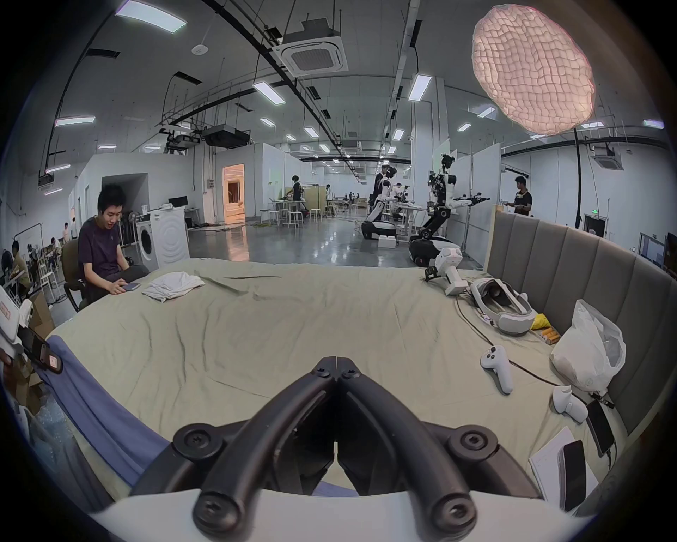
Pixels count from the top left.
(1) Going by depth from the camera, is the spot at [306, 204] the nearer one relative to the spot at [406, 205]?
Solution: nope
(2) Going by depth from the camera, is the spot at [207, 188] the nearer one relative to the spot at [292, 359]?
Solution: nope
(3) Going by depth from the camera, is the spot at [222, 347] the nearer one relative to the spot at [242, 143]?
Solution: yep
